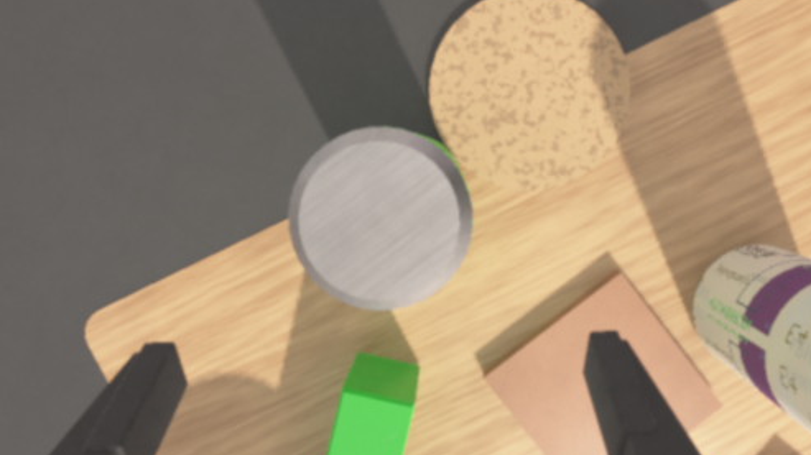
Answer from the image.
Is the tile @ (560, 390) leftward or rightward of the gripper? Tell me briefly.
The tile @ (560, 390)? right.

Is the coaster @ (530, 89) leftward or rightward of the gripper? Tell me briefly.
The coaster @ (530, 89)? right.

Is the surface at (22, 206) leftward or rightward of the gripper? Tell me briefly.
The surface at (22, 206)? left.

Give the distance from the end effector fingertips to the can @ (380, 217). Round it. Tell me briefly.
Around 5 centimetres to the can @ (380, 217).

